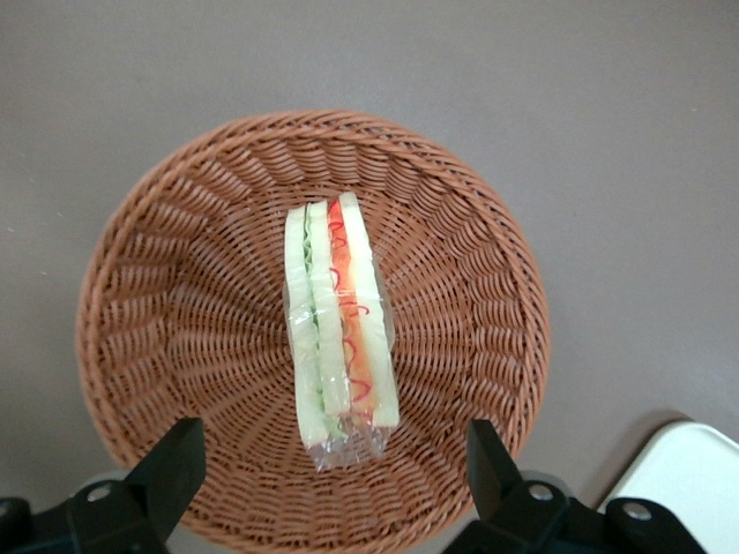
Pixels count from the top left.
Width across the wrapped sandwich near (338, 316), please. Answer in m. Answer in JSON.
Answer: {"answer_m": 0.052}
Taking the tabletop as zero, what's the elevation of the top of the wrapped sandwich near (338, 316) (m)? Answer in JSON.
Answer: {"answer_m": 0.131}
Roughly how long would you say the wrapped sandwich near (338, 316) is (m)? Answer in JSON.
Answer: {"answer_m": 0.148}
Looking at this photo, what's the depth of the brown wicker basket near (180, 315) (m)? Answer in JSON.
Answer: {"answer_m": 0.317}
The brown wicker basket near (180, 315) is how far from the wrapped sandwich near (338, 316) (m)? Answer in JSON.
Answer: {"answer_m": 0.152}
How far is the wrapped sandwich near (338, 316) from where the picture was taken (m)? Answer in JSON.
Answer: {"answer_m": 0.223}
